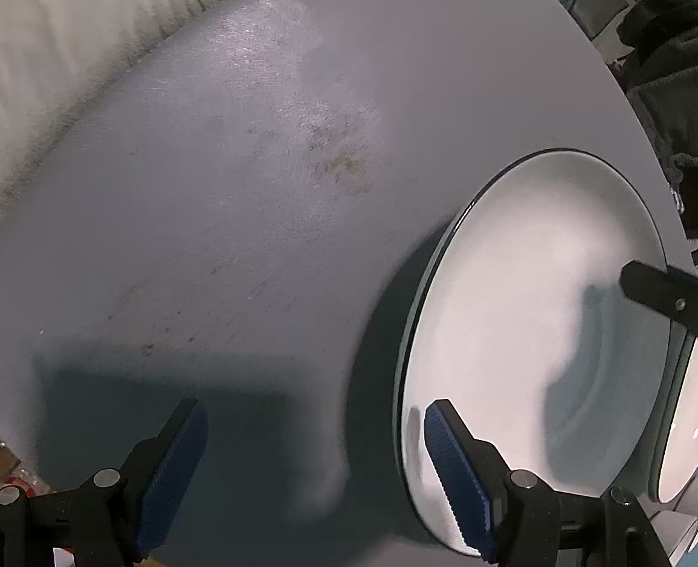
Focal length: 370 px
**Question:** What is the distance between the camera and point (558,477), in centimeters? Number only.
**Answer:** 14.8

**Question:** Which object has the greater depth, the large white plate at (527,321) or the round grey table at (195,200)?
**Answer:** large white plate

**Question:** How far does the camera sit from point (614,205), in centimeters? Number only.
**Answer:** 13.5

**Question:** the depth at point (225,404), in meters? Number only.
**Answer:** 0.114

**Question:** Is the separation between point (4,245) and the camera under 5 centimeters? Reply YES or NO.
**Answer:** NO.

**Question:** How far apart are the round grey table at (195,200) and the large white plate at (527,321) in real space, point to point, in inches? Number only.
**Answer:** 5.3

